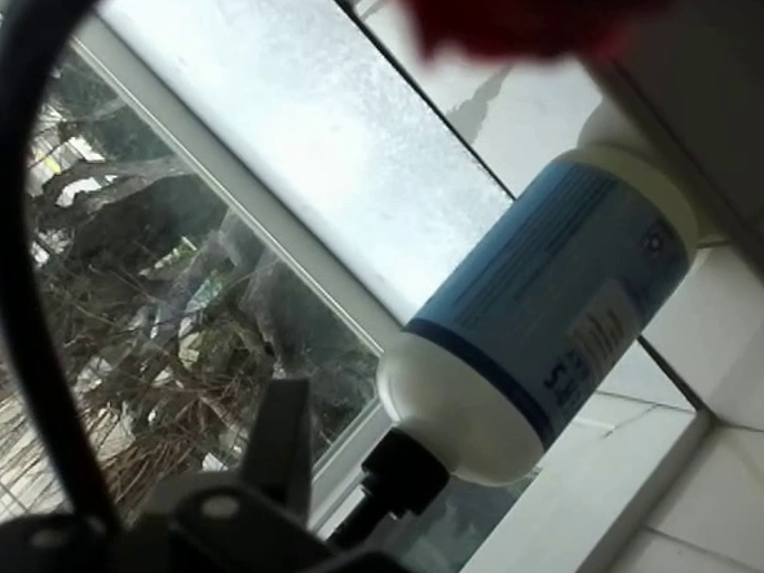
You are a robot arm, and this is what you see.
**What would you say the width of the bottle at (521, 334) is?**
About 6.2 centimeters

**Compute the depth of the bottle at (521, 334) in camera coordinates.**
About 31.1 centimeters

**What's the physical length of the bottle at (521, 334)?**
About 12.8 centimeters

